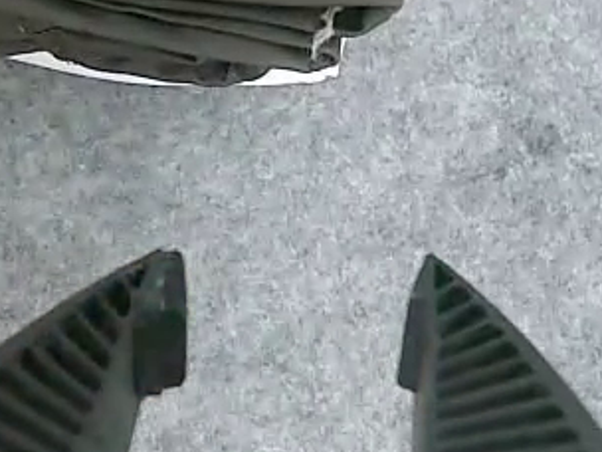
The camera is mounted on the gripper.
Which one is closer up, pixel (x=169, y=296) or pixel (x=383, y=296)? Return JSON. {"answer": "pixel (x=169, y=296)"}
Let me check the distance from pixel (x=286, y=427) to pixel (x=383, y=296). Give it in centimeters. Return JSON. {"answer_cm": 5.0}
So how far away from us is pixel (x=357, y=225) in this picture, in centimeters? Return JSON. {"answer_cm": 28.3}
What is the distance between the camera and pixel (x=381, y=54), in centimeters? Return JSON. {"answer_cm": 27.9}
Estimate the true distance between pixel (x=357, y=225) and pixel (x=381, y=54). Give it in centimeters. Return JSON. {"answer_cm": 5.4}
Determine the distance from pixel (x=169, y=296) to pixel (x=183, y=223). Give it in centimeters. Return JSON. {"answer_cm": 13.9}
How far is pixel (x=141, y=157) from where the picture was taken, in centimeters? Return JSON. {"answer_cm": 25.6}
